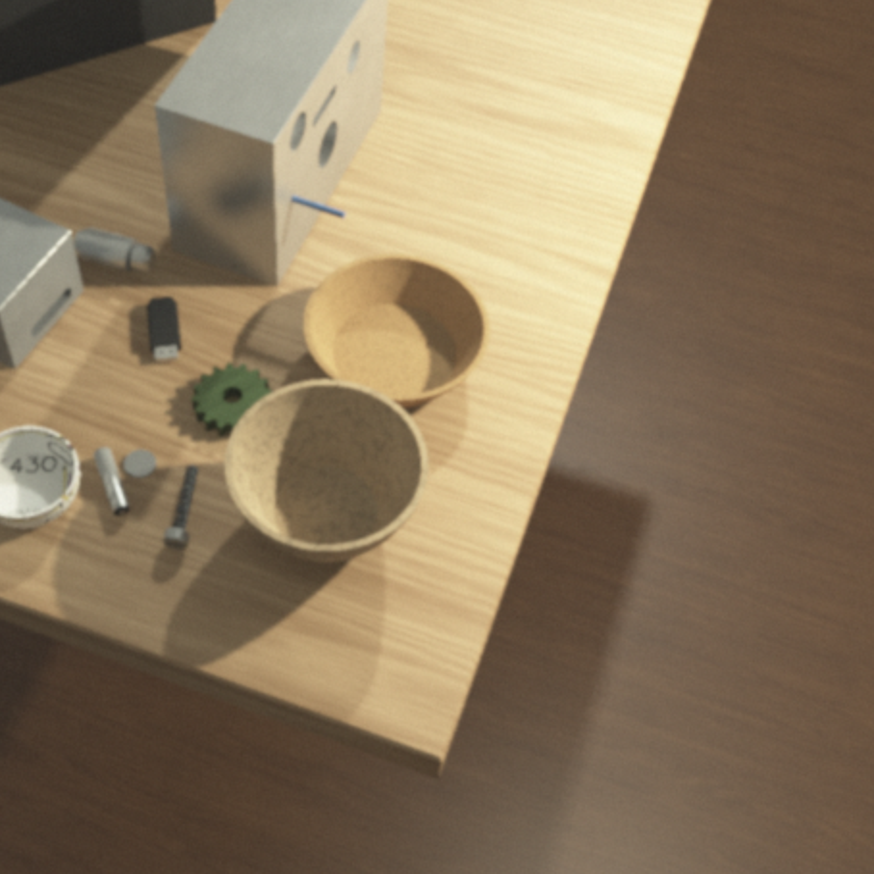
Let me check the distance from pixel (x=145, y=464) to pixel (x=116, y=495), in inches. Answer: Around 1.2 inches
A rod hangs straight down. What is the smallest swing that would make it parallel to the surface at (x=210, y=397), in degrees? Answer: Around 89°
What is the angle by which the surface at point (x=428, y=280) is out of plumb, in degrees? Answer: Around 26°
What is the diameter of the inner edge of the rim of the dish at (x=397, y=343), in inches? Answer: Around 4.3 inches
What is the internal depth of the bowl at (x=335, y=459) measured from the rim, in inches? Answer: Around 2.1 inches
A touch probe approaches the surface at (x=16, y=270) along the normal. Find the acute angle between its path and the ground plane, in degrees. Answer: Around 89°
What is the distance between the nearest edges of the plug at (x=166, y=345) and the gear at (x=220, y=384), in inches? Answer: Around 0.9 inches
